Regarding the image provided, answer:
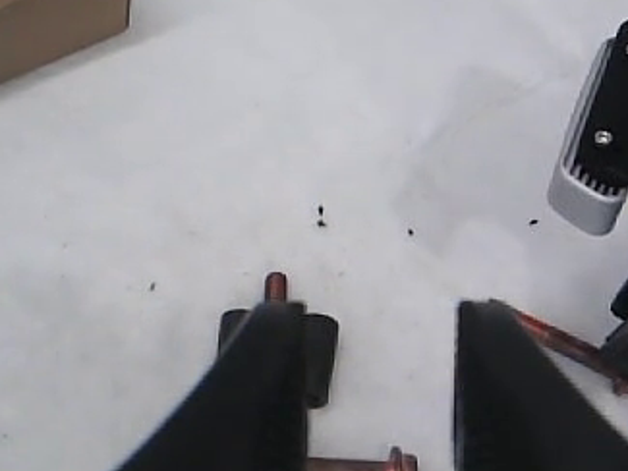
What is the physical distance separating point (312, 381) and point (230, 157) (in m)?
0.12

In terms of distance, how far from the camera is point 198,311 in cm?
40.2

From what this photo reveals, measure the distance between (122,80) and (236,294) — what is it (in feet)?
0.41

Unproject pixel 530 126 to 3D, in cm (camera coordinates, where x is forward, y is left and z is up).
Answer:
(48.7, -11.2, 5.6)

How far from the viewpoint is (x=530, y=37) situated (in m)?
0.52

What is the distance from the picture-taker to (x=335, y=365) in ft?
1.31

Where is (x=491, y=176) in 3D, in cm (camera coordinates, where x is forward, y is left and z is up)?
(46.5, -8.7, 2.9)

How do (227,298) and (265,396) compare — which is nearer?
(265,396)

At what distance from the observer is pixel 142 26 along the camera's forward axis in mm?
475

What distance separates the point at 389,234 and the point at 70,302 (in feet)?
0.46

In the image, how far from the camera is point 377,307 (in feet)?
1.37

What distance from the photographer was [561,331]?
1.398 ft

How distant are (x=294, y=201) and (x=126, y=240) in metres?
0.08

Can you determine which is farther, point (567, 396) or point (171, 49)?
point (171, 49)

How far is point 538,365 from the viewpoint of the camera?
9.9 cm

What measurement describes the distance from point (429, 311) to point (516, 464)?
338 millimetres

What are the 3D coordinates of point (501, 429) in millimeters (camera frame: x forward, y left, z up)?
(90, -17, -18)

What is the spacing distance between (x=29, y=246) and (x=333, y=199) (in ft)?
0.43

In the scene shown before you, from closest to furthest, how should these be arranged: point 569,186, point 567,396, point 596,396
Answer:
1. point 567,396
2. point 569,186
3. point 596,396

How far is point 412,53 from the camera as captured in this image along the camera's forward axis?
0.50 meters

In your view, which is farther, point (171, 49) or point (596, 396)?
point (171, 49)

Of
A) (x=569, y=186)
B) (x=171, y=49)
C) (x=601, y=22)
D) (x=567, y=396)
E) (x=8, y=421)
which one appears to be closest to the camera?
(x=567, y=396)

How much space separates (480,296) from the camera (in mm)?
429
